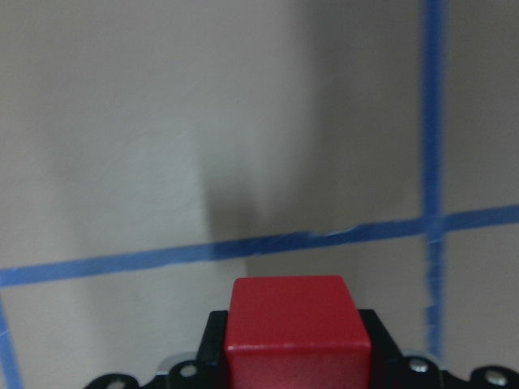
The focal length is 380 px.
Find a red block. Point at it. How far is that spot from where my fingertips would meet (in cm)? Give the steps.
Where the fingertips would meet: pixel (290, 330), depth: about 16.0 cm
Red block: pixel (296, 335), depth: about 11.9 cm
Forward = object depth - fingertip depth = 11.9 - 16.0 = -4.1 cm
Right of the fingertips: about -0.1 cm
Down from the fingertips: about -1.3 cm
Distance = sqrt(forward^2 + right^2 + down^2) = sqrt((-4.1)^2 + (-0.1)^2 + (-1.3)^2) = 4.3 cm
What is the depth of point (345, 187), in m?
0.189
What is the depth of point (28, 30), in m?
0.171
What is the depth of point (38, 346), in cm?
20.8
